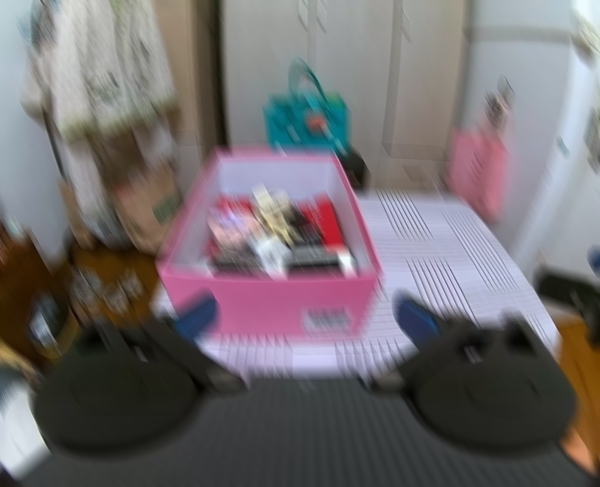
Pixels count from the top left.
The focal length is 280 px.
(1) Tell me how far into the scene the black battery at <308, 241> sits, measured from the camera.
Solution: Approx. 15.4 inches
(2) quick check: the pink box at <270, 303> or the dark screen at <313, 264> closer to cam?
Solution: The pink box
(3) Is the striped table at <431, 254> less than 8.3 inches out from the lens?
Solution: No
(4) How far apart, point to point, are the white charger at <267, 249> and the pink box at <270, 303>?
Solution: Approx. 5.2 inches
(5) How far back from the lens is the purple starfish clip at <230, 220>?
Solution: Approx. 15.7 inches
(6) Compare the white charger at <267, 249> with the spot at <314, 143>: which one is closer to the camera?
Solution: The white charger at <267, 249>
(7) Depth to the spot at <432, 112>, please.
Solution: Approx. 43.7 inches
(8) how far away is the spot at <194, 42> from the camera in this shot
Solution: Approx. 38.0 inches
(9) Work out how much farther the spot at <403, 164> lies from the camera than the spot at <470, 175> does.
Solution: Approx. 13.0 inches
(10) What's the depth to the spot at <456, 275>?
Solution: Approx. 15.2 inches
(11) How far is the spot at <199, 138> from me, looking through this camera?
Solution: Approx. 48.7 inches
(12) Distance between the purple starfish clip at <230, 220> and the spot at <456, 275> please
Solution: Approx. 14.0 inches
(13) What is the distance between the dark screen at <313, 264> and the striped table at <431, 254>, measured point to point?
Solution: Approx. 8.6 inches
